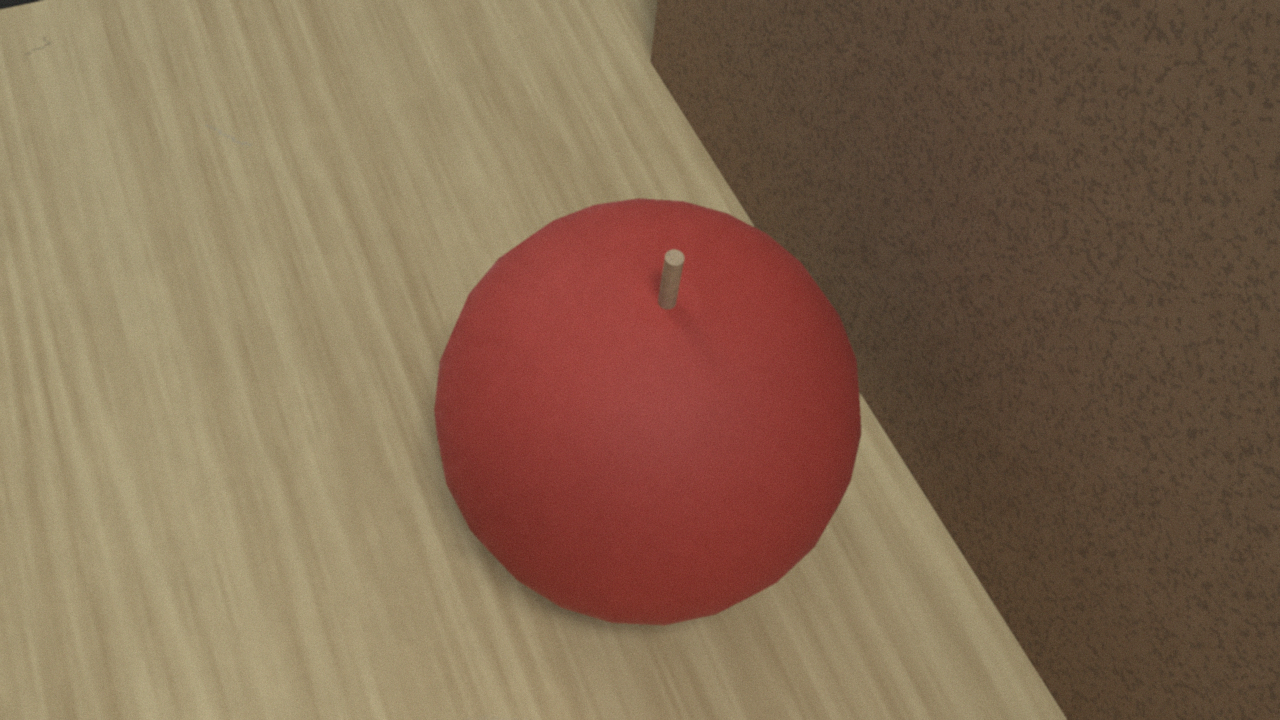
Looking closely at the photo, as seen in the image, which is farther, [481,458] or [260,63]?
[260,63]

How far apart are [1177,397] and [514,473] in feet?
0.28

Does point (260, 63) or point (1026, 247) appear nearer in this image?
point (1026, 247)

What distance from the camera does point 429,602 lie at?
0.22 m

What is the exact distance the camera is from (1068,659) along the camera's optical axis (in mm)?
208

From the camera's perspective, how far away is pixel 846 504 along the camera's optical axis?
232mm

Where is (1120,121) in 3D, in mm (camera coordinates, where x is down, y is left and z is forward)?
(-28, -56, 155)

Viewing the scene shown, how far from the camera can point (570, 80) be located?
27.8 centimetres

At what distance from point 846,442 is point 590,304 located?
0.04 m

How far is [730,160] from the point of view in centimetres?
26.1

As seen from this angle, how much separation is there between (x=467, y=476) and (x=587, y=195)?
0.299 feet

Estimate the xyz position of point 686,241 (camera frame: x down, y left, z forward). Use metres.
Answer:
(-0.017, -0.006, 0.186)

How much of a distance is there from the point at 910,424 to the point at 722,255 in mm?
62

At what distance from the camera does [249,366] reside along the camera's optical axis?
0.775 feet

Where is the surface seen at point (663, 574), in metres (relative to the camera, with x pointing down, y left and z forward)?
(0.029, -0.003, 0.180)

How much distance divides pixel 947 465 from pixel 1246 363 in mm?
76

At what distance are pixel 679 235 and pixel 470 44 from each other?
0.374 ft

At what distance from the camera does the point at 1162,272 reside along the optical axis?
0.16 metres

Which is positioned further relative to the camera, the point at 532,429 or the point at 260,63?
the point at 260,63

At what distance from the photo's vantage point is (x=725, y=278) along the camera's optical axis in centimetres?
18.3

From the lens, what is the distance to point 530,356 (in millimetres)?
178
